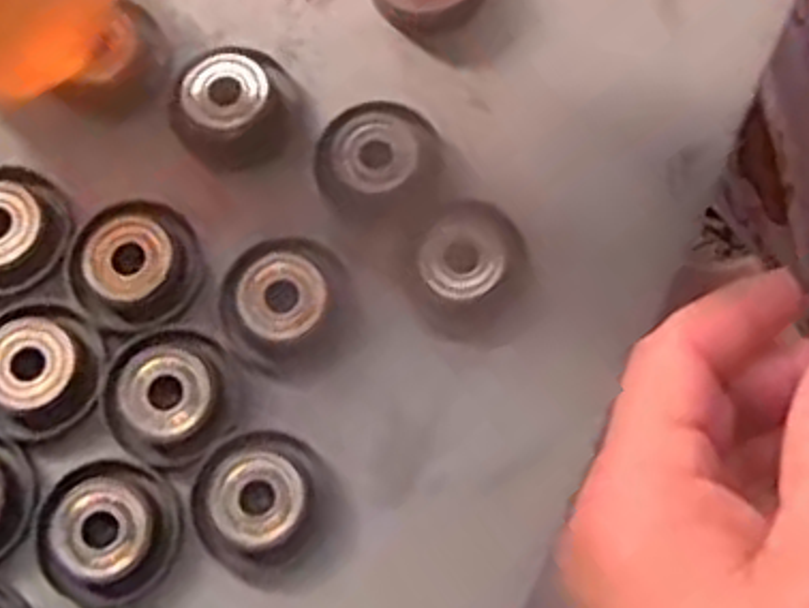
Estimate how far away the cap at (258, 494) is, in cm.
28.6
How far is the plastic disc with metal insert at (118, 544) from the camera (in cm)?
28.1
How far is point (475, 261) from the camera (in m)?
0.300
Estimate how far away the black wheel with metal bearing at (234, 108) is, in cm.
31.2
